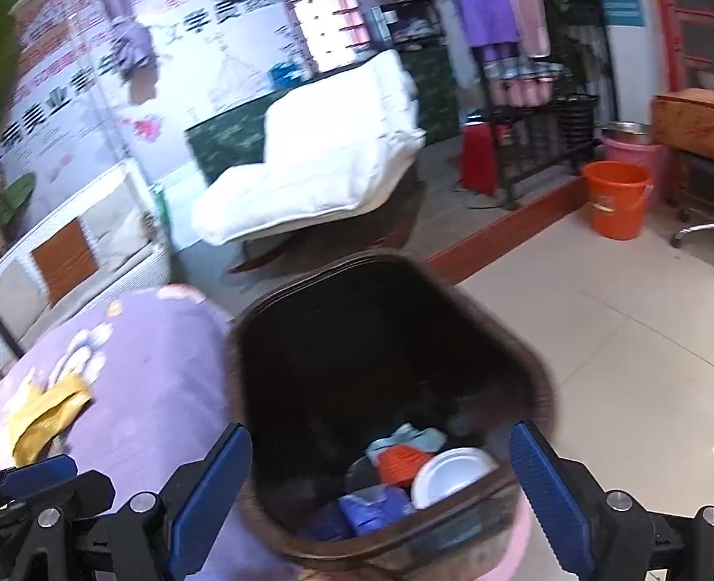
Estimate how far from the lens the surface at (566, 302) is.
[a] 2.29 m
[b] 1.05 m
Answer: b
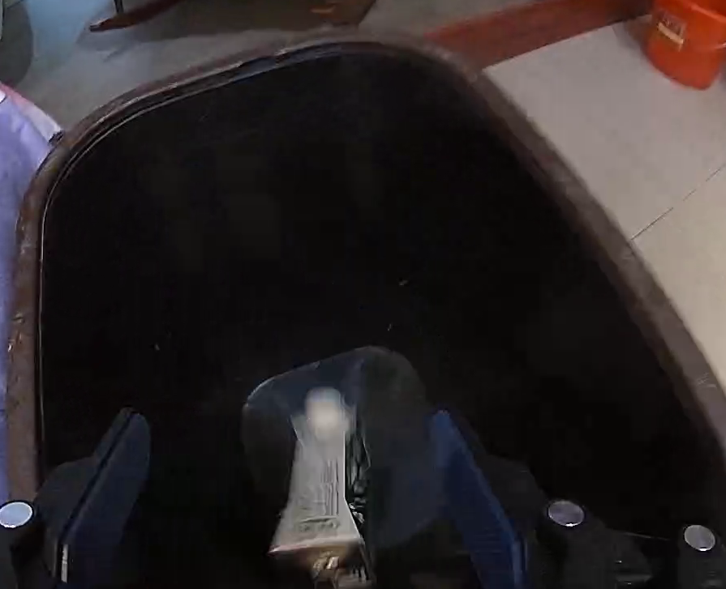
Estimate how far from the lens the surface at (54, 126) is.
[a] 0.19 m
[b] 0.09 m
[c] 0.29 m
[d] 0.13 m
Answer: c
